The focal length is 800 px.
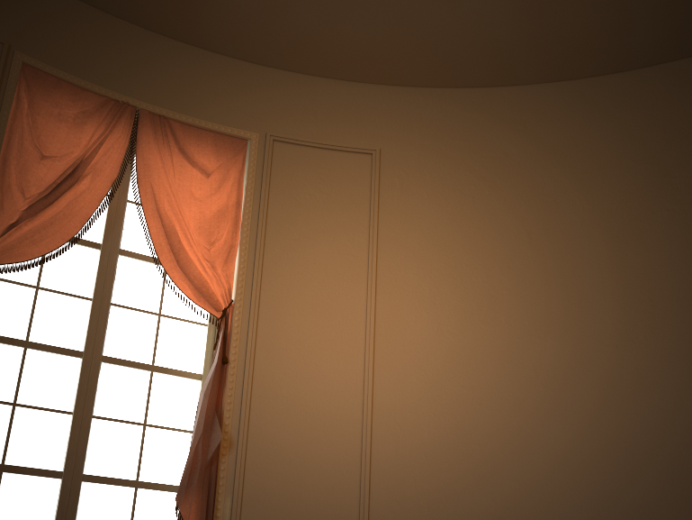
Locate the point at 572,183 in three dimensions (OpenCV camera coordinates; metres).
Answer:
(1.34, -0.45, 4.75)

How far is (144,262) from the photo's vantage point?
448cm

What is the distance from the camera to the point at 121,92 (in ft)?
15.0

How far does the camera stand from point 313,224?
15.4 feet

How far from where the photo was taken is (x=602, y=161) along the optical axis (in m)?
4.76

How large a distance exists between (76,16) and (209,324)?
1870mm

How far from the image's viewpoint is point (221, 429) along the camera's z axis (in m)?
4.08

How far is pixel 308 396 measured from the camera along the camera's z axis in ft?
14.0

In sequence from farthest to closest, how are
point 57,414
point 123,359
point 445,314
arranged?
point 445,314, point 123,359, point 57,414

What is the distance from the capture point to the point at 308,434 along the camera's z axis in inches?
164

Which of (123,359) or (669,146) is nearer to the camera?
(123,359)

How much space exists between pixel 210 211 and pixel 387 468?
5.71 feet

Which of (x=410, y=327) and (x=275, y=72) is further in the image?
(x=275, y=72)

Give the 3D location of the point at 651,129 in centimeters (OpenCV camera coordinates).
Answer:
(179, -76, 473)

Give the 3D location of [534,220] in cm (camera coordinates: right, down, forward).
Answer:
(110, -23, 471)

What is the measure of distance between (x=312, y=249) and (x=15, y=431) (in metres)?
1.85

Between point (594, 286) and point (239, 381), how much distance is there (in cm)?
203

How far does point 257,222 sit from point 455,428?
5.29 feet

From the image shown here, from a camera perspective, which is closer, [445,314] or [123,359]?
[123,359]

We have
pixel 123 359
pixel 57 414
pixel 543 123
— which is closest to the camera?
pixel 57 414

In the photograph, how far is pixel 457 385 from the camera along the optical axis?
4.34 m

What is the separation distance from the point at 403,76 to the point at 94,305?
2.36m

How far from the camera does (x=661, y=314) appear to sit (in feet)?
14.0
